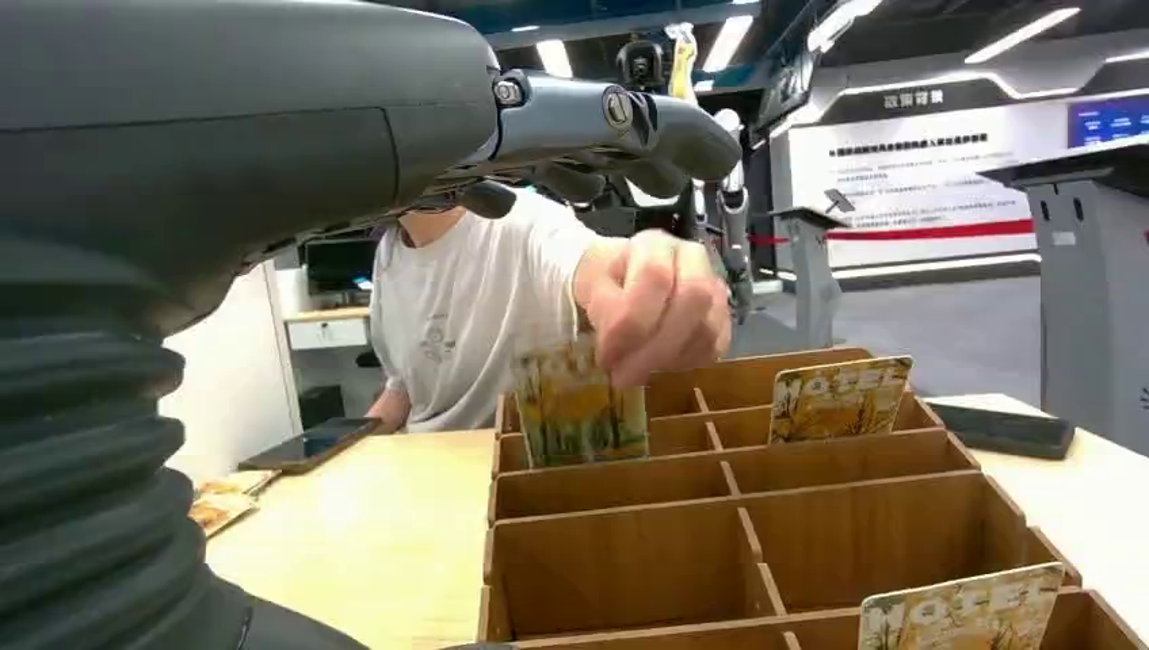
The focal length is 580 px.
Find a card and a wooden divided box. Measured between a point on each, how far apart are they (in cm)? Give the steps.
Card: pixel (839, 398), depth ~ 23.8 cm
Wooden divided box: pixel (716, 545), depth ~ 23.1 cm
Gap in the image plane ~ 7.8 cm
Depth gap = 23.8 - 23.1 = 0.7 cm
Straight-line distance = sqrt(gap in the image plane**2 + depth gap**2) = sqrt(7.8**2 + 0.7**2) = 7.8 cm
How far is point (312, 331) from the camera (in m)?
2.692
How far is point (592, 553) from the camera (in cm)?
23.2
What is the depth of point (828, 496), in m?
0.229
